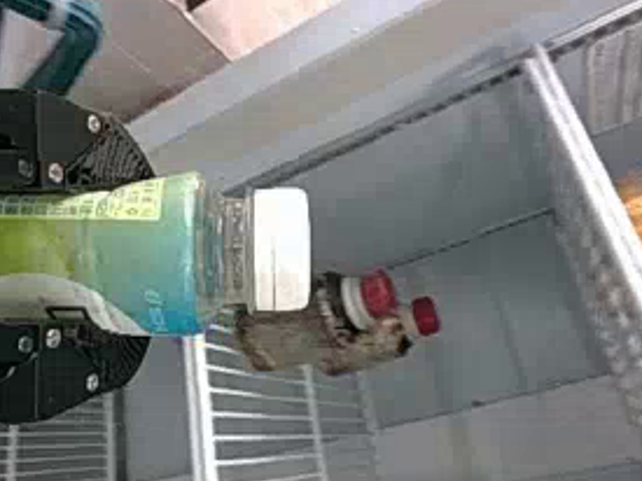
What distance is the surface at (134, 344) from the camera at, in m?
0.174 m.
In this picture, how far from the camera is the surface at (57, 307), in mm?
150 mm.
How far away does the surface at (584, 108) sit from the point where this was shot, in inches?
16.7 in.
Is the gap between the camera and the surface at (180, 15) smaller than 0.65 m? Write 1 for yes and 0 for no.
0
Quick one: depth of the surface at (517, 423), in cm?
55.4 cm.
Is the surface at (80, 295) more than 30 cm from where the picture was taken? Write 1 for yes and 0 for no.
0
